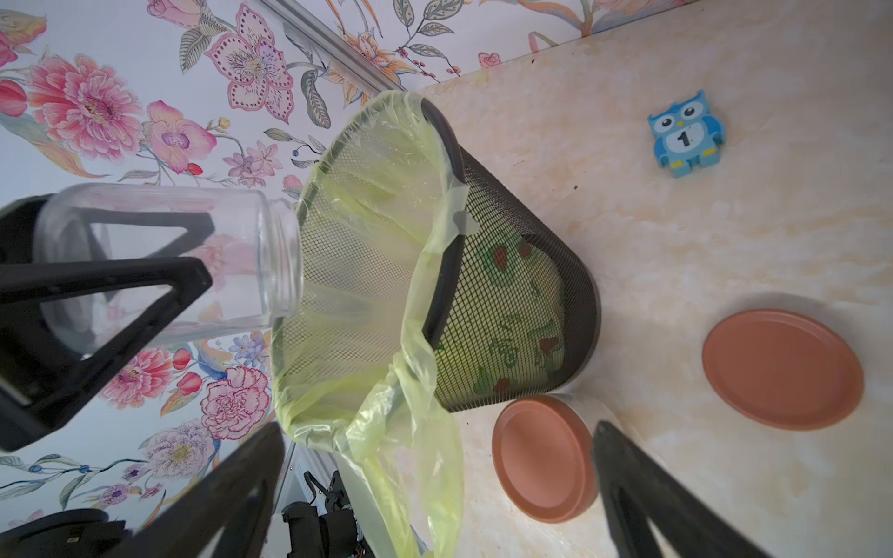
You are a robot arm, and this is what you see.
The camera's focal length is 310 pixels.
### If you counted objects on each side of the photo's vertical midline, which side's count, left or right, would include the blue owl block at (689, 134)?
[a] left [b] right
b

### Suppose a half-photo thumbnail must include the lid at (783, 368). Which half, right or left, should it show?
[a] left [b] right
b

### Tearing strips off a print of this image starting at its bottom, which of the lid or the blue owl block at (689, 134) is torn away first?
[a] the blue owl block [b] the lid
b

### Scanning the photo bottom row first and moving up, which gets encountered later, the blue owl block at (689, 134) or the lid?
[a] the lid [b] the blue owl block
b

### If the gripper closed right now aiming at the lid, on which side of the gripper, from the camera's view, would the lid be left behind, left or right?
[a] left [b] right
b

